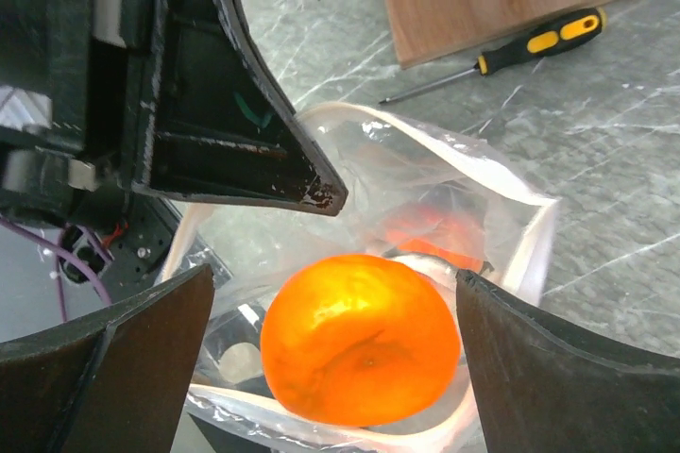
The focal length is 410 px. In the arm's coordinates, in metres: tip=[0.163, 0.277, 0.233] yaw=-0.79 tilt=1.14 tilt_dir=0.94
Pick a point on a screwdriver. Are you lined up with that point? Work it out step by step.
Screwdriver: pixel (569, 30)
Where the gripper would land, going straight down: (428, 305)
Offset right in the picture ≈ 0.132 m
Offset up in the picture ≈ 0.220 m
Picture right, in the arm's axes = (cos(yaw), sin(yaw)) = (cos(-0.79), sin(-0.79)) = (0.704, -0.710)
Picture up, in the arm's axes = (-sin(yaw), cos(yaw)) = (0.710, 0.704)
Move = offset right × picture right + offset up × picture up = 0.132 × (0.704, -0.710) + 0.220 × (0.710, 0.704) = (0.249, 0.061) m
New position = tip + move = (0.163, 0.277) + (0.249, 0.061) = (0.412, 0.338) m
Distance to move = √(0.249² + 0.061²) = 0.256 m
Lined up (within 0.02 m)? 0.256 ≥ 0.02, so no
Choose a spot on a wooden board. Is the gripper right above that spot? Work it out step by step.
Wooden board: pixel (438, 27)
Where the gripper would land, going straight down: (428, 305)
Offset right in the picture ≈ 0.025 m
Offset up in the picture ≈ 0.261 m
Picture right, in the arm's axes = (cos(yaw), sin(yaw)) = (cos(-0.79), sin(-0.79)) = (0.704, -0.710)
Picture up, in the arm's axes = (-sin(yaw), cos(yaw)) = (0.710, 0.704)
Move = offset right × picture right + offset up × picture up = 0.025 × (0.704, -0.710) + 0.261 × (0.710, 0.704) = (0.203, 0.166) m
New position = tip + move = (0.163, 0.277) + (0.203, 0.166) = (0.366, 0.443) m
Distance to move = √(0.203² + 0.166²) = 0.262 m
Lined up (within 0.02 m)? 0.262 ≥ 0.02, so no
